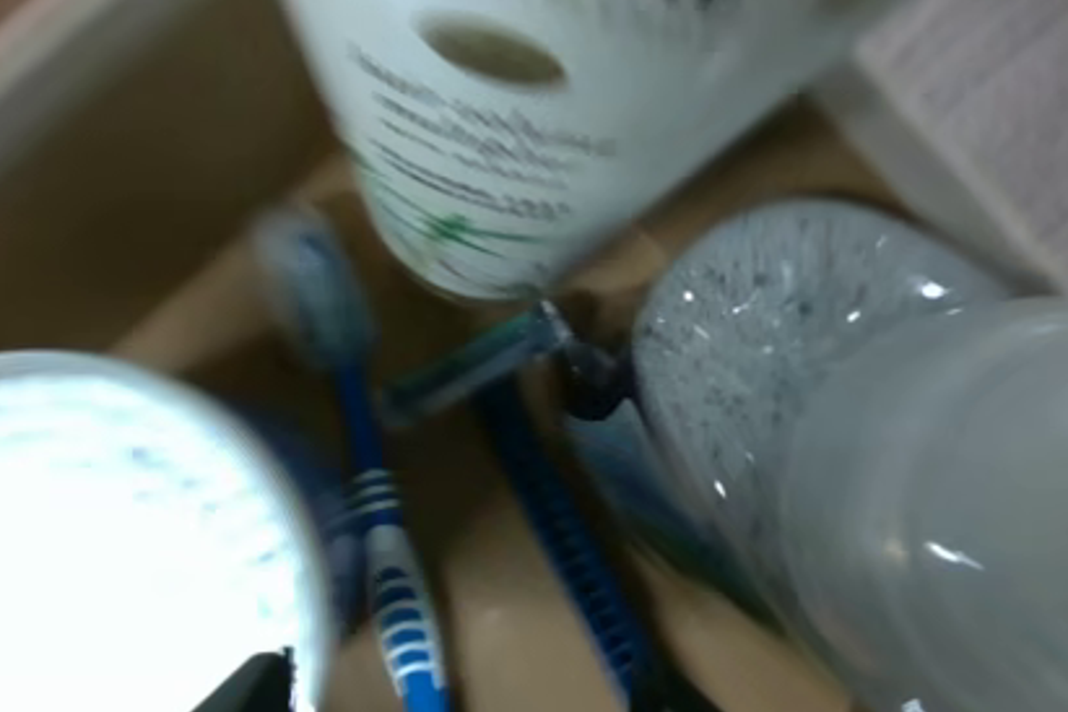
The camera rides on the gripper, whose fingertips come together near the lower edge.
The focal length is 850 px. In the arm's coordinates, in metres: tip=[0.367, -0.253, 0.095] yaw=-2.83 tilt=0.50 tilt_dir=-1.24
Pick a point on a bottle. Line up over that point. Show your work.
Bottle: pixel (549, 61)
Spot straight below the gripper: (467, 559)
Offset right in the picture ~ 0.008 m
Offset up in the picture ~ 0.060 m
Picture right, in the arm's axes = (cos(yaw), sin(yaw)) = (cos(-2.83), sin(-2.83)) = (-0.952, -0.307)
Picture up, in the arm's axes = (-sin(yaw), cos(yaw)) = (0.307, -0.952)
Move = offset right * picture right + offset up * picture up = 0.008 * (-0.952, -0.307) + 0.060 * (0.307, -0.952) = (0.011, -0.060) m
Target = tip + move = (0.367, -0.253) + (0.011, -0.060) = (0.378, -0.313) m
Length of the move = sqrt(0.011**2 + (-0.060)**2) = 0.061 m
Lined up to begin with (within 0.02 m)? 0.061 >= 0.02, so no
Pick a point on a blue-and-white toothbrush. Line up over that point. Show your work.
Blue-and-white toothbrush: pixel (318, 289)
Spot straight below the gripper: (467, 559)
Offset right in the picture ~ -0.035 m
Offset up in the picture ~ 0.063 m
Picture right, in the arm's axes = (cos(yaw), sin(yaw)) = (cos(-2.83), sin(-2.83)) = (-0.952, -0.307)
Picture up, in the arm's axes = (-sin(yaw), cos(yaw)) = (0.307, -0.952)
Move = offset right * picture right + offset up * picture up = -0.035 * (-0.952, -0.307) + 0.063 * (0.307, -0.952) = (0.053, -0.049) m
Target = tip + move = (0.367, -0.253) + (0.053, -0.049) = (0.420, -0.302) m
Length of the move = sqrt(0.053**2 + (-0.049)**2) = 0.072 m
Lined up to begin with (within 0.02 m)? 0.072 >= 0.02, so no
